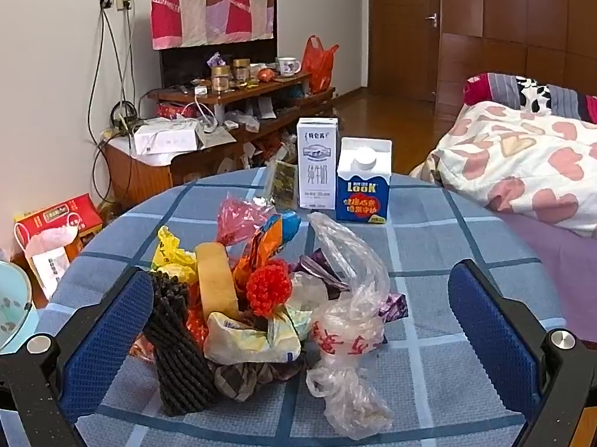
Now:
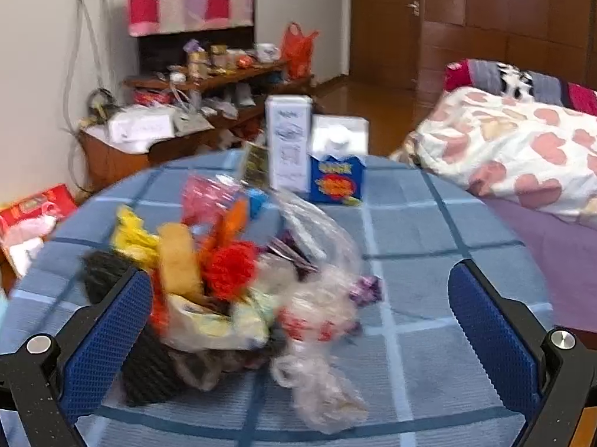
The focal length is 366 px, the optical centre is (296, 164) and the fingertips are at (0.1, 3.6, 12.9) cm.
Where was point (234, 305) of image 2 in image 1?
[271, 321]
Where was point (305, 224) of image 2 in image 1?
[338, 245]
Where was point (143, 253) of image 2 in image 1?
[181, 271]
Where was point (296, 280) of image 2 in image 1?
[326, 296]
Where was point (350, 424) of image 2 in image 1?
[376, 431]
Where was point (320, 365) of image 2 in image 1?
[350, 377]
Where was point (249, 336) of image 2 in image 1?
[286, 350]
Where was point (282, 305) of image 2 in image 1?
[315, 321]
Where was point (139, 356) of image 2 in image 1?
[178, 368]
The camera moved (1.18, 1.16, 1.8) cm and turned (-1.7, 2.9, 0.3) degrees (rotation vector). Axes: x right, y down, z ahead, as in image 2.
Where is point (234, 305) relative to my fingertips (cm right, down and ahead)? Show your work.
Match in image 1: (271, 321)
Lens distortion: too large to triangulate
Depth by eye ≈ 24.4 cm
Right of the camera ≈ -4.4 cm
Down from the camera ≈ 10.0 cm
From the fingertips = (right, down, depth) − fingertips = (-4.4, 10.0, 24.4) − (0.1, 3.6, 12.9) = (-4.5, 6.4, 11.5) cm
Between the fingers? no
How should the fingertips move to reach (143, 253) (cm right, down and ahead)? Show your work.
Match in image 1: (181, 271)
Lens distortion: too large to triangulate
Depth by eye ≈ 27.3 cm
Right of the camera ≈ -12.5 cm
Down from the camera ≈ 7.3 cm
From the fingertips = (right, down, depth) − fingertips = (-12.5, 7.3, 27.3) − (0.1, 3.6, 12.9) = (-12.6, 3.7, 14.4) cm
Between the fingers? no
